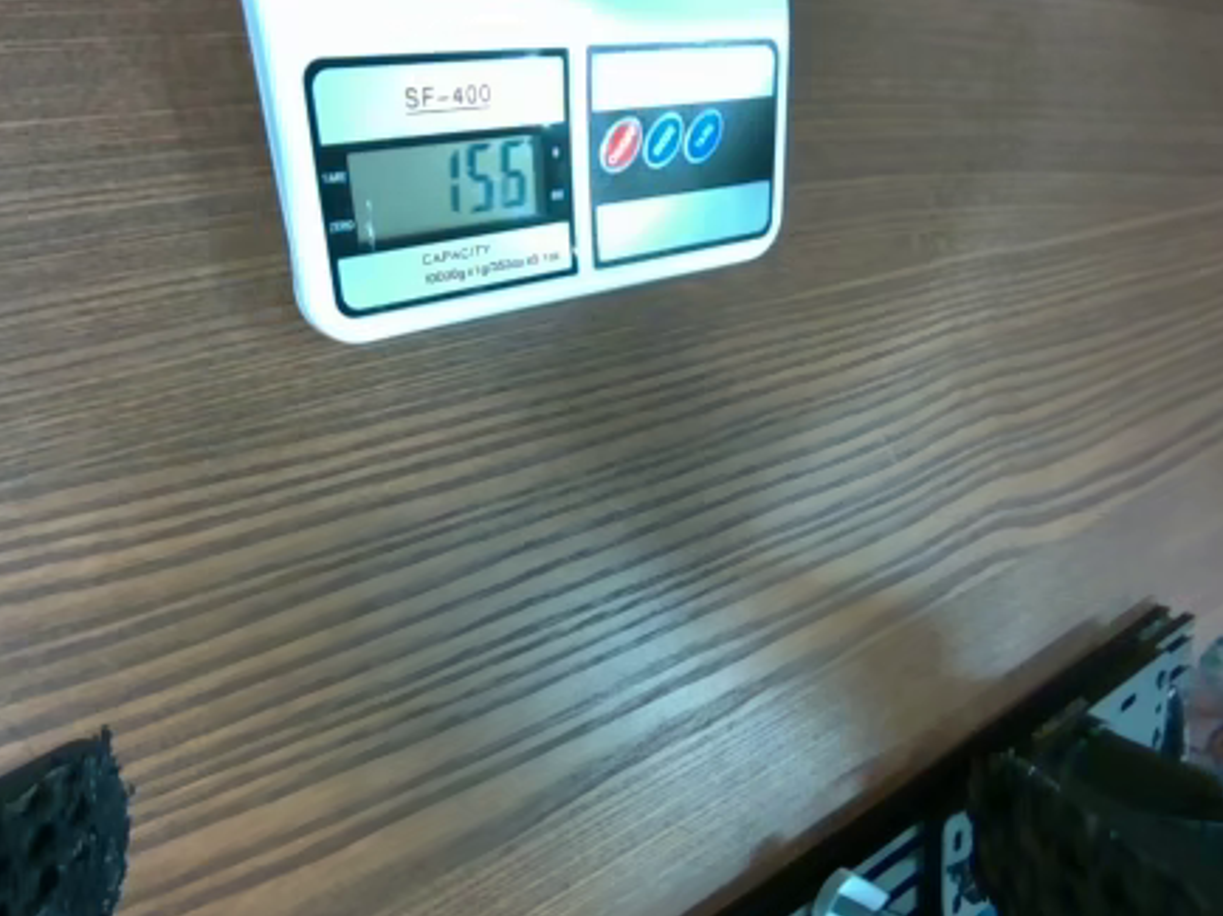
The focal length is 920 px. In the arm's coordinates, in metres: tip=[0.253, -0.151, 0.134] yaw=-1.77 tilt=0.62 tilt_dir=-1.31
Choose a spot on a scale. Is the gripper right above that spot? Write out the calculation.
Scale: pixel (528, 114)
Going straight down, the gripper lands at: (232, 508)
Offset right in the image ≈ 0.070 m
Offset up in the image ≈ 0.094 m
Image right, in the arm's axes = (cos(yaw), sin(yaw)) = (cos(-1.77), sin(-1.77)) = (-0.198, -0.980)
Image up, in the arm's axes = (-sin(yaw), cos(yaw)) = (0.980, -0.198)
Move = offset right * image right + offset up * image up = 0.070 * (-0.198, -0.980) + 0.094 * (0.980, -0.198) = (0.078, -0.087) m
Goal = tip + move = (0.253, -0.151) + (0.078, -0.087) = (0.331, -0.238) m
Length of the move = sqrt(0.078^2 + (-0.087)^2) = 0.117 m
Lined up (within 0.02 m)? 0.117 >= 0.02, so no
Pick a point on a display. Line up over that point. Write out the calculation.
Display: pixel (441, 187)
Going straight down, the gripper lands at: (232, 508)
Offset right in the image ≈ 0.047 m
Offset up in the image ≈ 0.075 m
Image right, in the arm's axes = (cos(yaw), sin(yaw)) = (cos(-1.77), sin(-1.77)) = (-0.198, -0.980)
Image up, in the arm's axes = (-sin(yaw), cos(yaw)) = (0.980, -0.198)
Move = offset right * image right + offset up * image up = 0.047 * (-0.198, -0.980) + 0.075 * (0.980, -0.198) = (0.064, -0.061) m
Goal = tip + move = (0.253, -0.151) + (0.064, -0.061) = (0.317, -0.212) m
Length of the move = sqrt(0.064^2 + (-0.061)^2) = 0.088 m
Lined up before the move (within 0.02 m)? 0.088 >= 0.02, so no
